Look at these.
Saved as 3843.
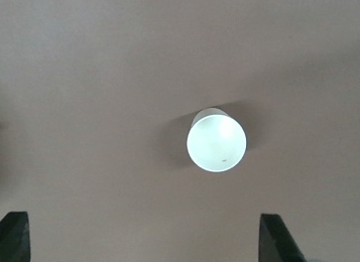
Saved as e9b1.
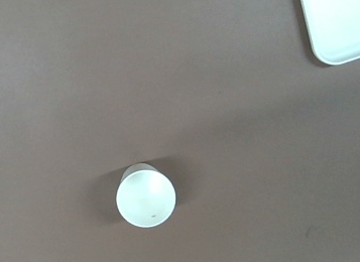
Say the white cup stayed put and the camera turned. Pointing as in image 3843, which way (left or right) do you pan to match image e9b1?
right
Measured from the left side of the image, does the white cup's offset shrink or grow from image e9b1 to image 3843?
grow
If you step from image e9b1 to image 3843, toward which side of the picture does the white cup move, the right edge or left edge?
right edge
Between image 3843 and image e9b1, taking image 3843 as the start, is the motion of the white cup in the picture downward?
yes
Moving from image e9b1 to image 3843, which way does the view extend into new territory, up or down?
down
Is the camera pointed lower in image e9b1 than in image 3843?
no
